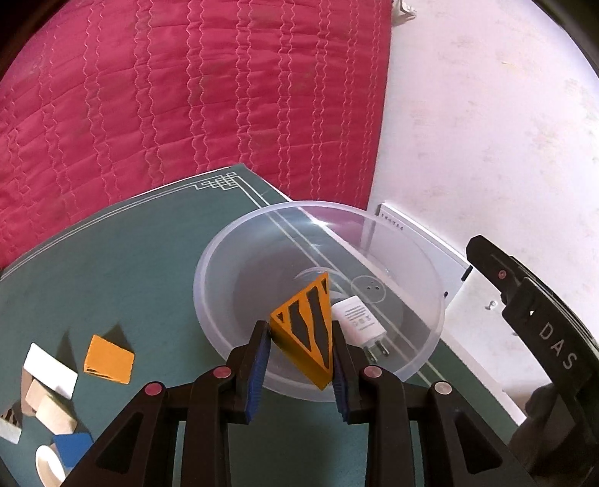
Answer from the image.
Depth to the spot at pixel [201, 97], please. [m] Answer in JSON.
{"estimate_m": 0.363}
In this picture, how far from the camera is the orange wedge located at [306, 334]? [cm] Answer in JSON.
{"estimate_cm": 9.9}
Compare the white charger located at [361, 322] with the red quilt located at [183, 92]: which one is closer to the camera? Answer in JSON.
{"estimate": "white charger"}
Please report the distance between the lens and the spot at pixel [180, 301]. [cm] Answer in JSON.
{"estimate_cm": 20.4}
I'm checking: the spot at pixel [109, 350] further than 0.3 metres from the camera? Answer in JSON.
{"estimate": false}
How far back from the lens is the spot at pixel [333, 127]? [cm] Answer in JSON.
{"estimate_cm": 57.7}
